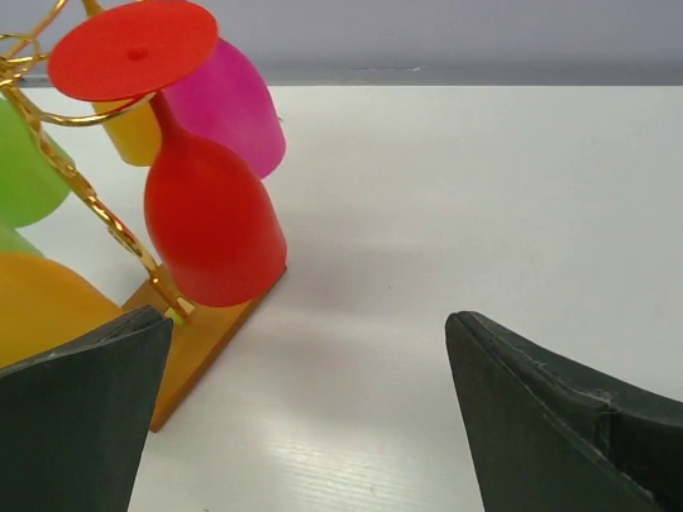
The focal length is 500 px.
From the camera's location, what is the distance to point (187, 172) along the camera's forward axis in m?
0.265

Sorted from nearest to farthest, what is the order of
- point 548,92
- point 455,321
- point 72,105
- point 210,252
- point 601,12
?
point 455,321, point 210,252, point 601,12, point 548,92, point 72,105

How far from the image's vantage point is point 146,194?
0.925ft

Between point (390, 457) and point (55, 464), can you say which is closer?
point (55, 464)

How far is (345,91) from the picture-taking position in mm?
699

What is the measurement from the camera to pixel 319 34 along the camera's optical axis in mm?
687

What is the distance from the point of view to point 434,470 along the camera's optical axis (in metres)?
0.422

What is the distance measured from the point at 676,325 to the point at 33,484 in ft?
1.756

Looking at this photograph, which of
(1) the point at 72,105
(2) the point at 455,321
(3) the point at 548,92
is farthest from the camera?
(1) the point at 72,105

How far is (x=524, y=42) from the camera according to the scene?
65.0cm

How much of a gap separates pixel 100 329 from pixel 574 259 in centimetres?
50.1

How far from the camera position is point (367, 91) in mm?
694

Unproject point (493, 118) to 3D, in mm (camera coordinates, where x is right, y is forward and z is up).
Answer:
(193, 641, 175)

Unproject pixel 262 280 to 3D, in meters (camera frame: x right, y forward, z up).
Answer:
(-0.052, 0.322, -0.016)

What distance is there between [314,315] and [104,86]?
34.6cm

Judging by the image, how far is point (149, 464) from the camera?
1.460 ft

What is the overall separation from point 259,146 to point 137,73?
0.556 feet

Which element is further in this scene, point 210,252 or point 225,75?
point 225,75

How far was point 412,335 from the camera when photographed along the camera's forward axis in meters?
0.490

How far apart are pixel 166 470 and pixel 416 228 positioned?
0.352 metres

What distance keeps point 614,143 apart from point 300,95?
40.6 centimetres

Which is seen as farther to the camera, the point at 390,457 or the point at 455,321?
the point at 390,457

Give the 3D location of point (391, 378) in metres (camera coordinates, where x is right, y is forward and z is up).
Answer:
(0.047, 0.469, -0.115)
